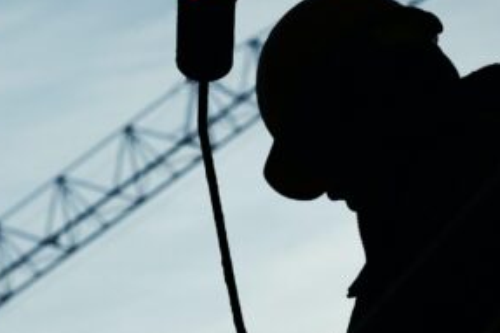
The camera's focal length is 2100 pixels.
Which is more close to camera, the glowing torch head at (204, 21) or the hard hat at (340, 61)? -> The glowing torch head is in front.
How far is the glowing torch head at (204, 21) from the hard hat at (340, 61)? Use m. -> approx 0.39 m
